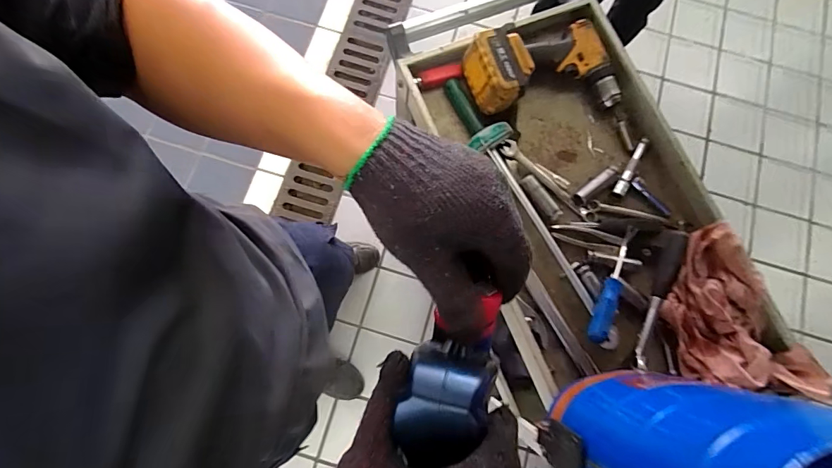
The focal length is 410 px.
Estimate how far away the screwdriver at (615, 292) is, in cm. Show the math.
Opposite edges: (629, 227), (595, 343)
Actual size across the view ≈ 18.1 cm
Size in the image = √((629 − 595)² + (343 − 227)²) = 121 px
Depth = focal length × actual size ÷ size in the image = 410 × 18.1 ÷ 121 = 61.3 cm
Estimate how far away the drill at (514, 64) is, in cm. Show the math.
Opposite edges: (461, 70), (610, 63)
Actual size across the view ≈ 24.5 cm
Size in the image = √((610 − 461)² + (70 − 63)²) = 149 px
Depth = focal length × actual size ÷ size in the image = 410 × 24.5 ÷ 149 = 67.4 cm
